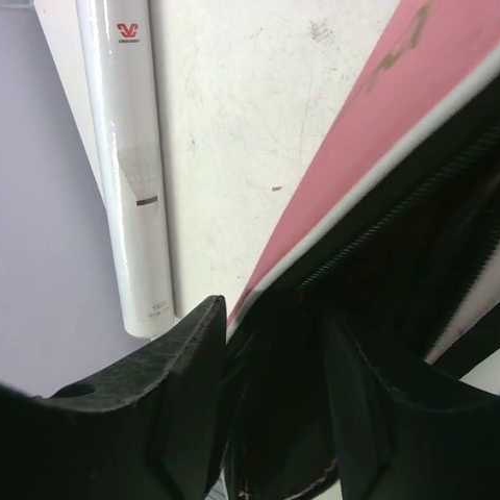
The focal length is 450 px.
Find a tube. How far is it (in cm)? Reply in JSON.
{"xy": [115, 26], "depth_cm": 41.5}
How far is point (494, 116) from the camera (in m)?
0.079
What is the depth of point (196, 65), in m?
0.417
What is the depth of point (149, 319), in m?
0.549
